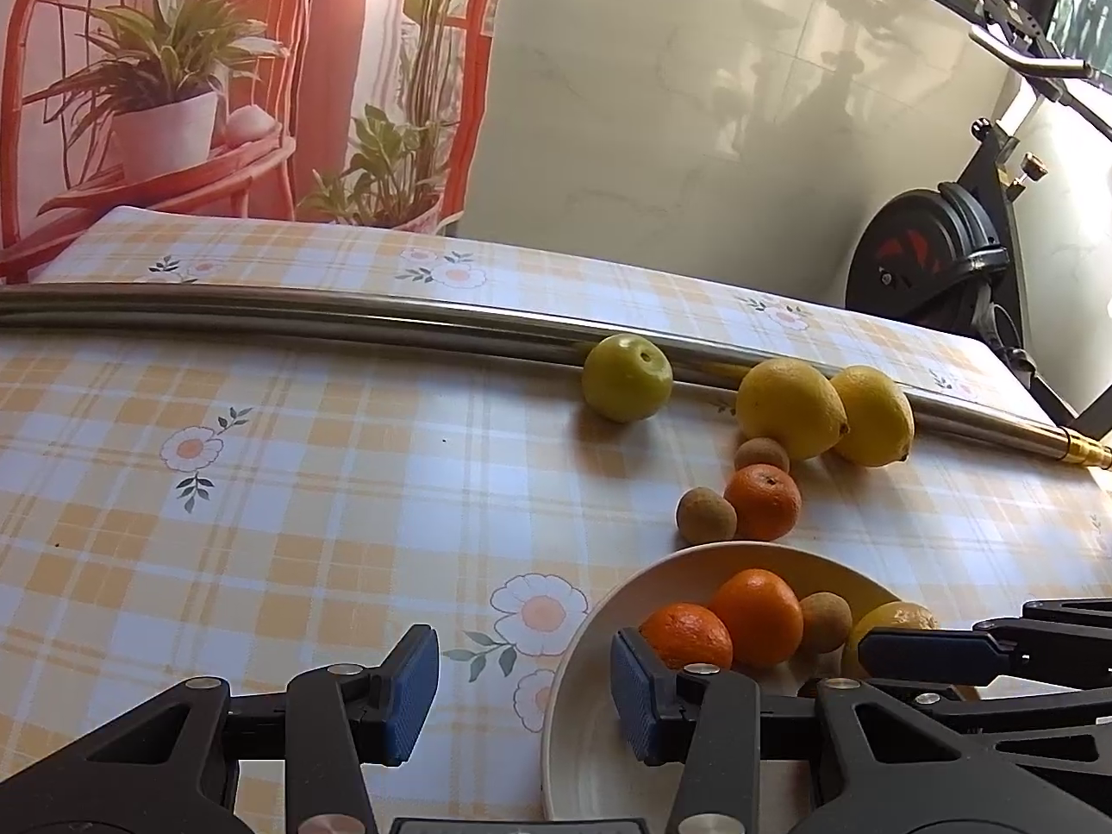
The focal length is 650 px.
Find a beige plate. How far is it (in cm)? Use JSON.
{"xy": [592, 779], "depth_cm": 19.8}
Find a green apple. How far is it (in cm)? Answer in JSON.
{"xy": [626, 378], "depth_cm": 31.8}
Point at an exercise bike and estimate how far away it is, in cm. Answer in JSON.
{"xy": [937, 261], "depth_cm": 106.6}
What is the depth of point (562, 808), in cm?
17.4
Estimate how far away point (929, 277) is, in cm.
107.8
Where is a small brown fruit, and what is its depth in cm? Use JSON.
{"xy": [707, 517], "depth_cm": 27.9}
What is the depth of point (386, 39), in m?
0.76
